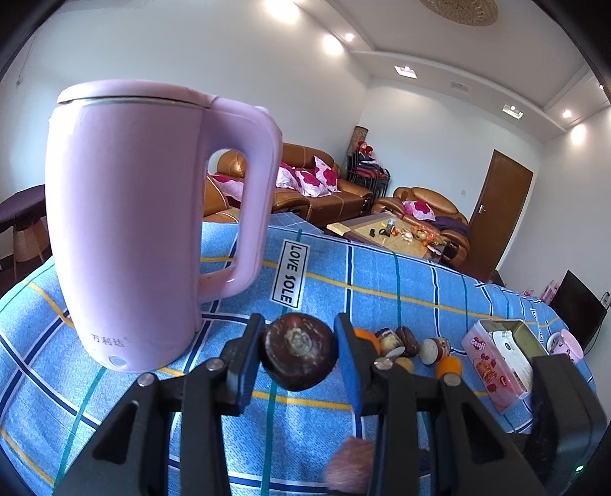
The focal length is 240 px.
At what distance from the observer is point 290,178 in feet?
6.853

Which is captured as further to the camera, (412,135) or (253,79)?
(412,135)

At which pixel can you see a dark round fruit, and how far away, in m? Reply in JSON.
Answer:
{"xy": [299, 351], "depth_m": 0.097}

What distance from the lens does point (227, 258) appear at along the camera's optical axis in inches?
11.21

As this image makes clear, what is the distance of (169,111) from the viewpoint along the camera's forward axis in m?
0.090

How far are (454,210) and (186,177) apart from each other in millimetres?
3964

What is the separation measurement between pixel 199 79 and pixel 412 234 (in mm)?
2379

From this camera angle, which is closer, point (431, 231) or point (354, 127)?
point (431, 231)

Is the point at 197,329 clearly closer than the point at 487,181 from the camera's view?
Yes

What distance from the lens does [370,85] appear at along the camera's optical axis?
3.466 metres

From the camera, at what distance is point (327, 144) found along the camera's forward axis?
3427 millimetres

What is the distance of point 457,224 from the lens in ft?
9.334

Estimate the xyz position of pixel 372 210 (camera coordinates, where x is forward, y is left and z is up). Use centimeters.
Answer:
(318.7, -106.1, 72.7)

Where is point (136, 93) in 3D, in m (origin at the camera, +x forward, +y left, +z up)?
(0.070, 0.078, 0.081)

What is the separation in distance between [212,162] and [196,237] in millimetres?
2323

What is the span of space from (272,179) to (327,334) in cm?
11.2

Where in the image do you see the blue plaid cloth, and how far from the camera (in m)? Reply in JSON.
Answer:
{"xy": [382, 275], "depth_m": 0.321}

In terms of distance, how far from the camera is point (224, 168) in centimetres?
210.9

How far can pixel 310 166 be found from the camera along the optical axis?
2.828 meters

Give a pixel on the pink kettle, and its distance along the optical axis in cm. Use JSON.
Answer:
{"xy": [130, 225], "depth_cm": 10.5}
